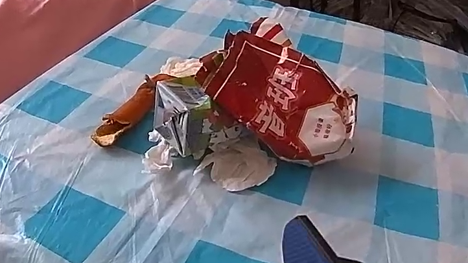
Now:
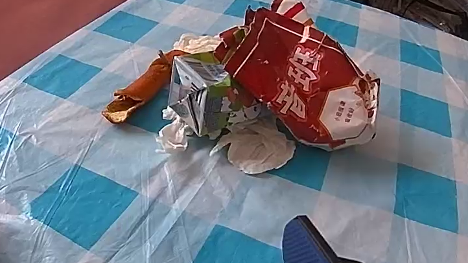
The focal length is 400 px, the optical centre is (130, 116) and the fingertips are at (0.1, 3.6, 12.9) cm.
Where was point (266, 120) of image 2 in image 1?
[248, 139]
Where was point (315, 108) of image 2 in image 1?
[294, 126]
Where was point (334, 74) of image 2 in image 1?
[311, 92]
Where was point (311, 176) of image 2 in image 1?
[292, 191]
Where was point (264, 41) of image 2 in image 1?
[242, 63]
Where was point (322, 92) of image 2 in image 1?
[300, 110]
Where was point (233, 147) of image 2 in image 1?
[216, 166]
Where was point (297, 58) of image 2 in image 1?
[276, 78]
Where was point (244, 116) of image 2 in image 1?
[225, 136]
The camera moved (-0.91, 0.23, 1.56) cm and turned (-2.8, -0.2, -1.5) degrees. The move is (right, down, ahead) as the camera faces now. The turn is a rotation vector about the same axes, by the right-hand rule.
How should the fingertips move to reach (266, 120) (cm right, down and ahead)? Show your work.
Match in image 1: (248, 139)
Lens distortion: too large to triangulate
Estimated depth ≈ 29.0 cm
Right of the camera ≈ 10.2 cm
Down from the camera ≈ 0.3 cm
From the fingertips = (right, down, depth) − fingertips = (10.2, 0.3, 29.0) − (0.1, 3.6, 12.9) = (10.1, -3.3, 16.1) cm
Between the fingers? no
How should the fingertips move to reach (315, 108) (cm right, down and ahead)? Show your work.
Match in image 1: (294, 126)
Lens distortion: too large to triangulate
Estimated depth ≈ 26.0 cm
Right of the camera ≈ 13.0 cm
Down from the camera ≈ -0.6 cm
From the fingertips = (right, down, depth) − fingertips = (13.0, -0.6, 26.0) − (0.1, 3.6, 12.9) = (12.9, -4.2, 13.1) cm
Between the fingers? no
